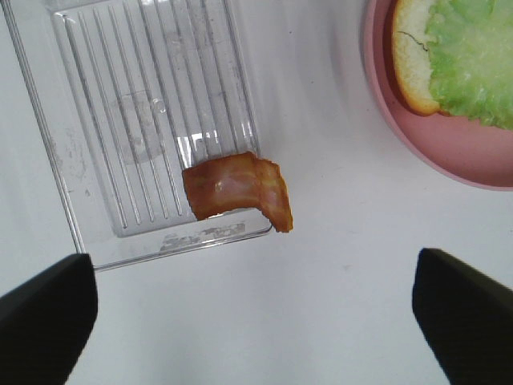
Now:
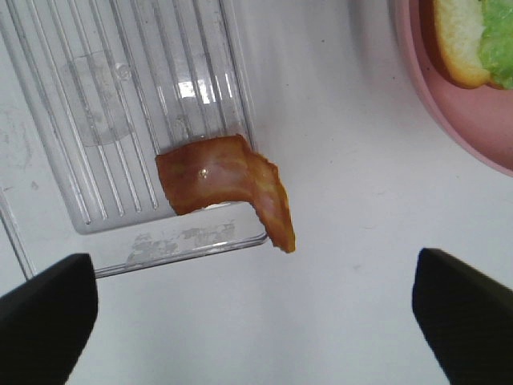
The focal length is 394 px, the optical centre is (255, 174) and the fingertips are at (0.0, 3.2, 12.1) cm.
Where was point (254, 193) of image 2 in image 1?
[260, 194]
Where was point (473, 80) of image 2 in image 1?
[427, 109]
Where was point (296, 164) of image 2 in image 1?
[294, 177]
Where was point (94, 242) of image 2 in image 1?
[129, 243]
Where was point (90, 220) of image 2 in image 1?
[127, 225]
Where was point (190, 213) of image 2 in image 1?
[208, 218]
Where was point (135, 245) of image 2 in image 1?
[165, 241]
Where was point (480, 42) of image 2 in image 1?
[429, 81]
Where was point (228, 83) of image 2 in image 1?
[240, 113]
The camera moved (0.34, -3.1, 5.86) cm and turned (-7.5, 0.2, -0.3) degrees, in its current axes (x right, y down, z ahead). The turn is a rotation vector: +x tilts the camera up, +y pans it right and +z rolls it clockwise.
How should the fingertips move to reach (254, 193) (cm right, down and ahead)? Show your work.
Match in image 1: (260, 194)
Lens distortion: small
Without the rotation = (260, 194) rotated by (7.5, -0.2, 0.3) degrees = (259, 142)
Parallax in y = 142 − 193 = -51 px
Pixels from centre = 142 − 174 = -32 px
Depth = (focal length × move down − pixels from centre × move ahead) ÷ parallax = (394 × (-3.1) − (-32) × 5.86) ÷ (-51) = (-1221.4 − (-187.52)) ÷ (-51) = -1033.88 ÷ (-51) = 20.3 cm
Right of the camera = (x − centre x) × depth ÷ focal length = (254 − 255) × 20.3 ÷ 394 = -0.1 cm
Down from the camera = (y − centre y) × depth ÷ focal length = (193 − 174) × 20.3 ÷ 394 = 1.0 cm
Offset = (right, down, depth) − fingertips = (-0.1, 1.0, 20.3) − (0.0, 3.2, 12.1) = (-0.1, -2.2, 8.2) cm
Is that point where the fingertips would close? no
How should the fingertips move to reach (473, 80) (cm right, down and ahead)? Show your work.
Match in image 1: (427, 109)
Lens distortion: small
Without the rotation = (427, 109) rotated by (7.5, -0.2, 0.3) degrees = (431, 56)
Parallax in x = 431 − 473 = -42 px
Pixels from centre = 431 − 255 = 176 px
Depth = (focal length × move right − pixels from centre × move ahead) ÷ parallax = (394 × 0.34 − 176 × 5.86) ÷ (-42) = (133.96 − 1031.36) ÷ (-42) = -897.4 ÷ (-42) = 21.4 cm
Right of the camera ≈ 11.7 cm
Down from the camera ≈ -5.0 cm
Offset = (right, down, depth) − fingertips = (11.7, -5.0, 21.4) − (0.0, 3.2, 12.1) = (11.7, -8.2, 9.3) cm
Is that point where the fingertips would close? no
